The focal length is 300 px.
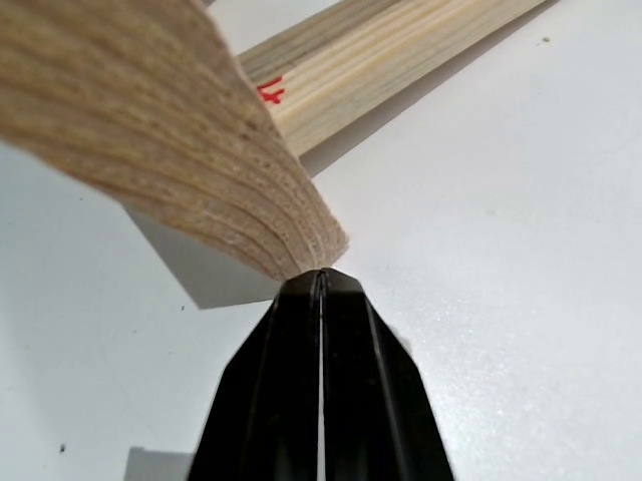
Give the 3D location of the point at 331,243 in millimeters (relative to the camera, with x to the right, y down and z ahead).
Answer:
(3, -5, 96)

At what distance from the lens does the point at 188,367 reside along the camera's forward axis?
101 mm

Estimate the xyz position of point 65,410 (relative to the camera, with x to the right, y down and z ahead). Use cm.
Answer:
(-8.6, 5.1, 10.2)

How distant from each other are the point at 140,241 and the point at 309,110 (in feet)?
0.28

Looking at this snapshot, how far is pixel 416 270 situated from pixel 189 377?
0.273 ft

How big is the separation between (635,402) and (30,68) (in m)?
0.14

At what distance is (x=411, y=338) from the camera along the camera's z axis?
94 mm

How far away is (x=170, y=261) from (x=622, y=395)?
14.8 cm

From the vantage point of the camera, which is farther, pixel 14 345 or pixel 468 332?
pixel 14 345

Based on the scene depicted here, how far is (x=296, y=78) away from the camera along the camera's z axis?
9.5 cm

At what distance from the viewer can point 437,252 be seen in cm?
10.4

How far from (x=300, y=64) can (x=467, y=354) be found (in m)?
0.10

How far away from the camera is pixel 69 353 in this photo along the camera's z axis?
11.1cm

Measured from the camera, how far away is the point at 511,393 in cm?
8.4

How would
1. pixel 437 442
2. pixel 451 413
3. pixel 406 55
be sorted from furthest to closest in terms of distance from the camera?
pixel 406 55
pixel 451 413
pixel 437 442

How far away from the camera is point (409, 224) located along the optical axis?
109 millimetres

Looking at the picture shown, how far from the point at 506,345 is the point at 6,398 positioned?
171 millimetres

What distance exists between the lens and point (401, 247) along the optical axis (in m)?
0.11

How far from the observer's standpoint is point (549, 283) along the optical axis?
0.09 metres

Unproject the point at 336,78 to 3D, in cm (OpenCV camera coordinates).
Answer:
(0.5, -5.7, 9.7)

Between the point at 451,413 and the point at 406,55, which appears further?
the point at 406,55

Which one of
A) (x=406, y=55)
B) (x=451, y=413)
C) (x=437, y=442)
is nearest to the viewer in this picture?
(x=437, y=442)

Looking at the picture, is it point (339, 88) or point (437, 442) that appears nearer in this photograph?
point (437, 442)
